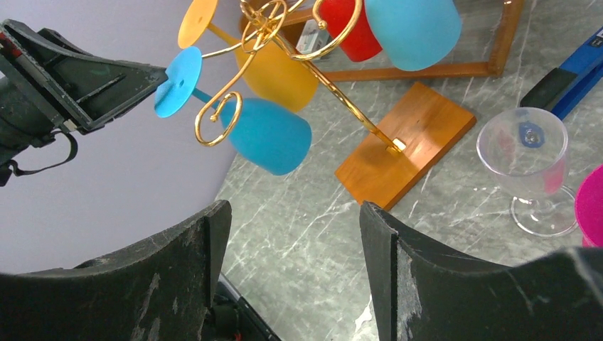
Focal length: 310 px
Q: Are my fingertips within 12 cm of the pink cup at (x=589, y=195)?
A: no
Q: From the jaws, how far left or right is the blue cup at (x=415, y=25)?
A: Roughly 10.6 cm to the right.
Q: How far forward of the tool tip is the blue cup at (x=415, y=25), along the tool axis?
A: Looks like 20.6 cm.
